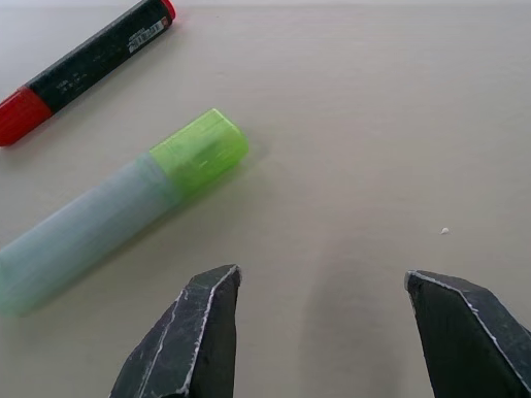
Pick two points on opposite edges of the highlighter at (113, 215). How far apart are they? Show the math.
Actual size ~ 2.6 cm
Endpoints: (95, 189), (129, 239)
Size in the image = sqrt((129 - 95)**2 + (239 - 189)**2) = 60 px
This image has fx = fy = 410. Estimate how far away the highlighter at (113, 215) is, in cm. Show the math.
Distance = focal length * actual size / size in the image = 410 * 2.6 / 60 = 17.8 cm
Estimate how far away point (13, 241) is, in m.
0.166
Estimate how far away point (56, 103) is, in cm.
21.6
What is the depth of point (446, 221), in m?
0.137
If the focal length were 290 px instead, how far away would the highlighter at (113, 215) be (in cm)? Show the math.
Distance = focal length * actual size / size in the image = 290 * 2.6 / 60 = 12.6 cm
